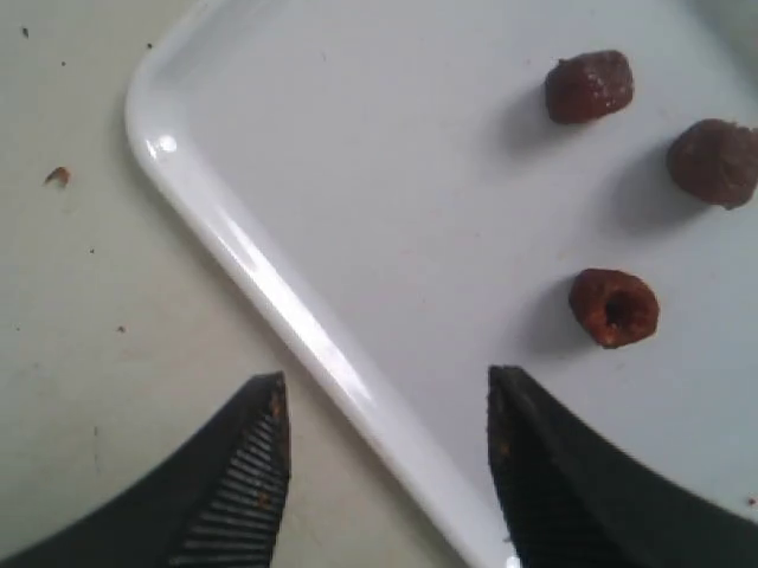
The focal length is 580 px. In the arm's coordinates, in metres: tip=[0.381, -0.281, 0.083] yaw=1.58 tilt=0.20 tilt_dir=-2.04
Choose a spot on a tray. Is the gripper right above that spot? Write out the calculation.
Tray: at (361, 154)
Going straight down, the gripper lands at: (428, 274)
Error right in the image ≈ -0.026 m
Error up in the image ≈ 0.043 m
Image right, in the arm's axes = (cos(yaw), sin(yaw)) = (cos(1.58), sin(1.58)) = (-0.009, 1.000)
Image up, in the arm's axes = (-sin(yaw), cos(yaw)) = (-1.000, -0.009)
Move = error right × image right + error up × image up = -0.026 × (-0.009, 1.000) + 0.043 × (-1.000, -0.009) = (-0.043, -0.026) m
Goal = tip + move = (0.381, -0.281) + (-0.043, -0.026) = (0.338, -0.307) m
Length of the move = √((-0.043)² + (-0.026)²) = 0.050 m
Lined up (within 0.02 m)? 0.050 ≥ 0.02, so no
